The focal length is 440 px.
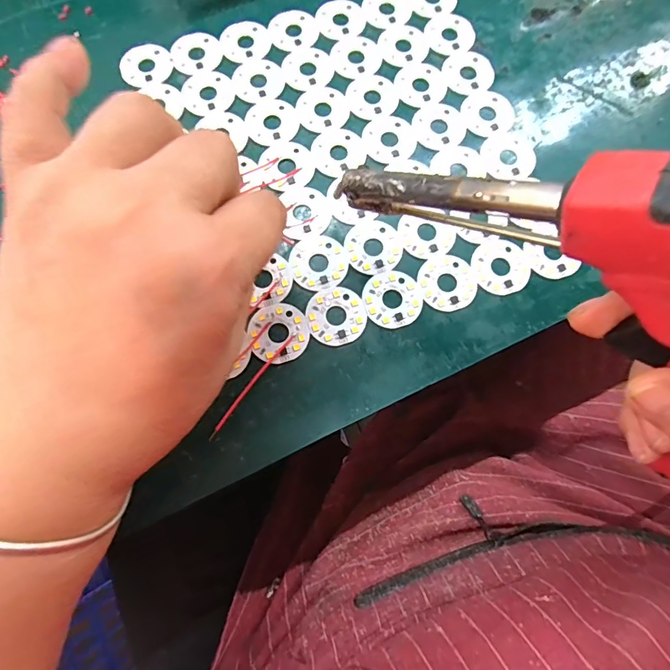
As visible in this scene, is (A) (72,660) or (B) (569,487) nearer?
(B) (569,487)

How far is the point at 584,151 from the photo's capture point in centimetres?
25.6

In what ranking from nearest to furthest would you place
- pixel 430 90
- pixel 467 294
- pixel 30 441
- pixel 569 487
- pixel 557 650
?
1. pixel 30 441
2. pixel 557 650
3. pixel 467 294
4. pixel 430 90
5. pixel 569 487

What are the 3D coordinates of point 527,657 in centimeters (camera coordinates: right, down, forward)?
(6.8, 11.4, 15.5)

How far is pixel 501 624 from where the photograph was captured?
173mm

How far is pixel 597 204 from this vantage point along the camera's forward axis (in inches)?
4.90

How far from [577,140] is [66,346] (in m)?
0.280

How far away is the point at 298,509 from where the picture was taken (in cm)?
33.5

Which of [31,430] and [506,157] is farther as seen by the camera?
[506,157]

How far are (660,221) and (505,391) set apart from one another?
256mm

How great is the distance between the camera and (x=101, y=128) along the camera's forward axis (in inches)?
5.50

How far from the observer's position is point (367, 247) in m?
0.237

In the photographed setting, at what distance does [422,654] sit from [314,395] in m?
0.115

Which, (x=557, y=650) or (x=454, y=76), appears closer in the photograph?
(x=557, y=650)

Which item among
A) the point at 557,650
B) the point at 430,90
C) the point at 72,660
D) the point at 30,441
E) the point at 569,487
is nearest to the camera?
the point at 30,441

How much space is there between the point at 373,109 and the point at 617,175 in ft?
0.557

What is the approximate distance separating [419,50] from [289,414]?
23.4 centimetres

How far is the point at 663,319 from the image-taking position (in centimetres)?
14.2

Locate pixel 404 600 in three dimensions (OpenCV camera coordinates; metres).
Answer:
(0.035, 0.132, 0.218)

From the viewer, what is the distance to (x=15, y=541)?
13.1cm

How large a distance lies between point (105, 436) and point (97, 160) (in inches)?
3.38

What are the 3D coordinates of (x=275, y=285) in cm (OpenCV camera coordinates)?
(-3.1, -2.6, 23.0)

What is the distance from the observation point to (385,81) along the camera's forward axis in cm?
26.4
